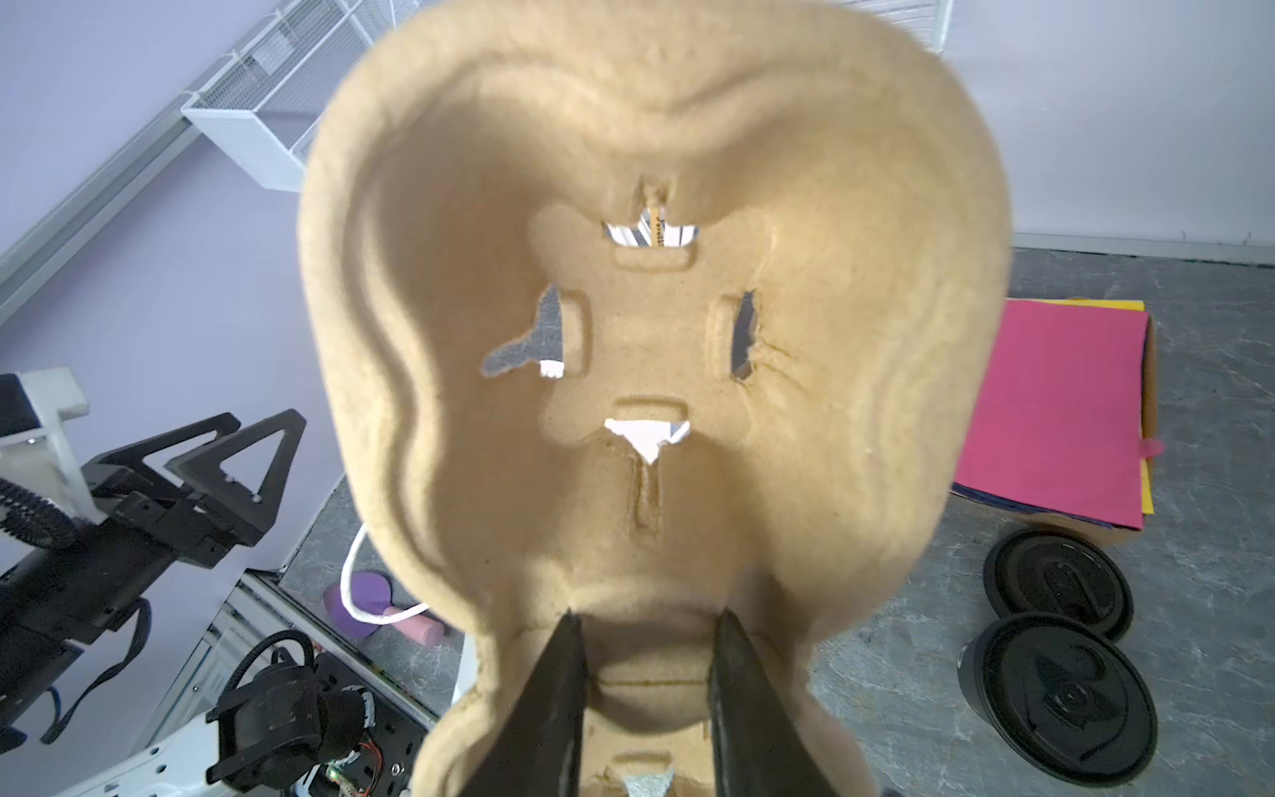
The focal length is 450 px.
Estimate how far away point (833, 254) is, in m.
0.08
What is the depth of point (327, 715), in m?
0.46
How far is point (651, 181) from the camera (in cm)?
6.9
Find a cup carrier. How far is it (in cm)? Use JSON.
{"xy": [655, 345], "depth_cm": 10.5}
